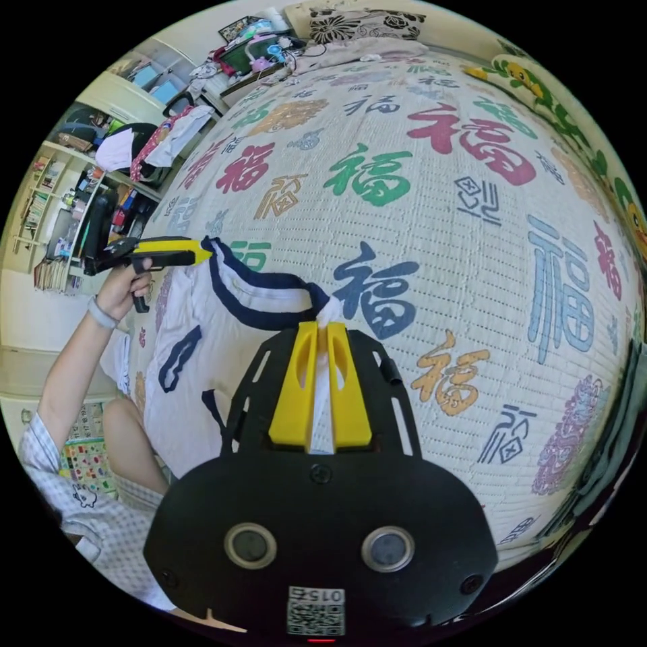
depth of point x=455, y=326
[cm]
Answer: 11.6
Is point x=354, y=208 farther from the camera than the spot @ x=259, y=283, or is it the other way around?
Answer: spot @ x=259, y=283
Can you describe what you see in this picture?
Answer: A wide fisheye view shows a black and yellow gripper and a person with a second yellow-tipped gripper handling a white garment with navy trim on a bed covered in colorful Chinese characters, with cluttered shelves in the background.
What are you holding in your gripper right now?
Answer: White fabric of a navy-trimmed garment
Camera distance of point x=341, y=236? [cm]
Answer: 14.8
